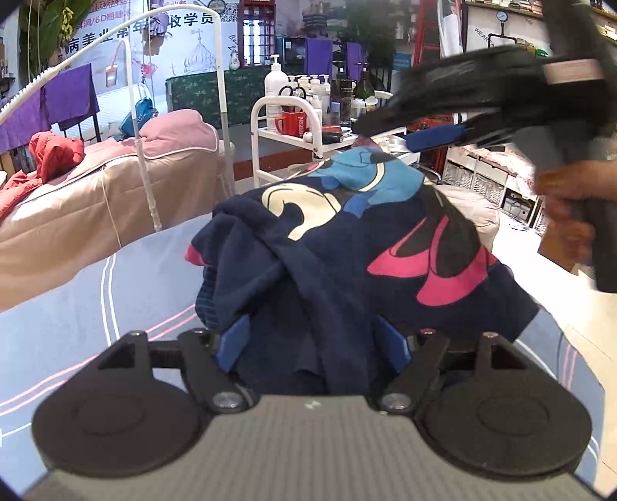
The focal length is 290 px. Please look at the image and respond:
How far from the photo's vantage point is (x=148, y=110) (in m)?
1.16

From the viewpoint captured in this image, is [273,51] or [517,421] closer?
[517,421]

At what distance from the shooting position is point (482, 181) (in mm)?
1941

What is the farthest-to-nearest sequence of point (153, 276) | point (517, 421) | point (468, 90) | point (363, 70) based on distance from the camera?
point (363, 70)
point (153, 276)
point (468, 90)
point (517, 421)

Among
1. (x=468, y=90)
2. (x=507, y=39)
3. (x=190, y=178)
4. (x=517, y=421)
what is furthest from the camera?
(x=507, y=39)

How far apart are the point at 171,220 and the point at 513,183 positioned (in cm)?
227.8

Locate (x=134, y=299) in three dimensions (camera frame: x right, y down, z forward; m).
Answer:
(-0.232, 0.070, 0.321)

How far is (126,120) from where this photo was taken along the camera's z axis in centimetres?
111.7

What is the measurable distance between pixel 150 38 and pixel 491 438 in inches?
150.73

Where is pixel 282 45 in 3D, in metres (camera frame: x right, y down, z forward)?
(-0.358, -2.616, 3.043)

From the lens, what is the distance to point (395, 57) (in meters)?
2.27

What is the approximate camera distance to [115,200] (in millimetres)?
831

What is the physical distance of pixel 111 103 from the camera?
2075 millimetres

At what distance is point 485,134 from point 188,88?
11.469ft

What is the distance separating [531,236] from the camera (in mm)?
1602

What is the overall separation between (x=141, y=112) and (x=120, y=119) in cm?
150.3

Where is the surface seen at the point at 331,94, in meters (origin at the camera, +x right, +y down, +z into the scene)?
(0.072, -0.525, 0.891)

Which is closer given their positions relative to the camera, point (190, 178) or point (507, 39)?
point (190, 178)

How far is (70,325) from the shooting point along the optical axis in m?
0.28

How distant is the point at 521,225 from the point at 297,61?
3211 millimetres

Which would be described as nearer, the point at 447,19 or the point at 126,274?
the point at 126,274

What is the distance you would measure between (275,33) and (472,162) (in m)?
3.00

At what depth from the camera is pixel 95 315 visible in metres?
0.29
